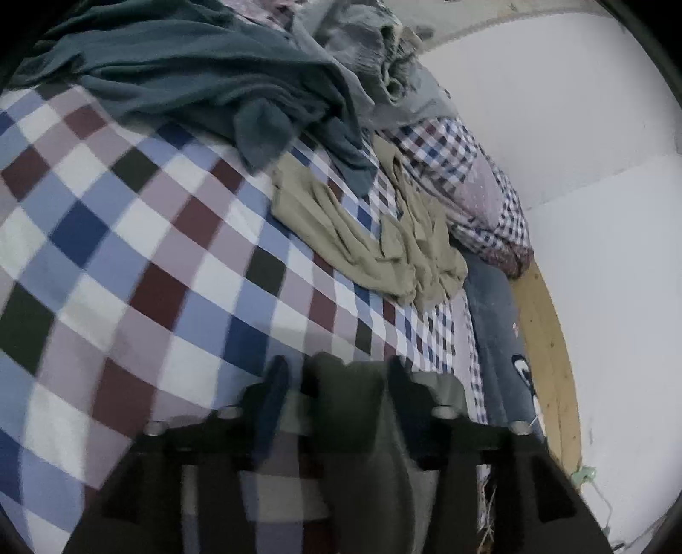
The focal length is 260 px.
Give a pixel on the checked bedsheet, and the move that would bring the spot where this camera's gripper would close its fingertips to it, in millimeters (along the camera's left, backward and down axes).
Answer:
(128,256), offset (89, 44, -52)

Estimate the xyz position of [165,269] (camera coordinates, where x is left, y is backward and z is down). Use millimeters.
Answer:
(77, -100, -11)

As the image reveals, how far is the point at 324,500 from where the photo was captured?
11.3cm

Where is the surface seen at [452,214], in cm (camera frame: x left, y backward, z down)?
(-37.1, -74.9, -25.7)

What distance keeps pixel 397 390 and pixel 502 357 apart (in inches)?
32.65

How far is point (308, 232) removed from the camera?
0.19 m

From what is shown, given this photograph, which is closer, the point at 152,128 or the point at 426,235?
the point at 152,128

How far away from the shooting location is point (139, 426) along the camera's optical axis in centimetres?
6.7

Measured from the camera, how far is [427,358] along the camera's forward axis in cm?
34.5

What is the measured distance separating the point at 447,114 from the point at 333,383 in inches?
28.63

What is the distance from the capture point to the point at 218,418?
0.240ft

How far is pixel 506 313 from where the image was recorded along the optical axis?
84.1cm

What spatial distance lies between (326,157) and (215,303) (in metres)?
0.23

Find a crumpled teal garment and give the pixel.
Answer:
[192, 85]

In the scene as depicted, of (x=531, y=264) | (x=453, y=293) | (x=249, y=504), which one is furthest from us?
(x=531, y=264)

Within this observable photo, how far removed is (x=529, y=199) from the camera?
44.97 inches

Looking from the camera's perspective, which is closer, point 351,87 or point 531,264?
point 351,87

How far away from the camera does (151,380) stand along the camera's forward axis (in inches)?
3.15

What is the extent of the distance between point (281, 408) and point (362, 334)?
0.12 m
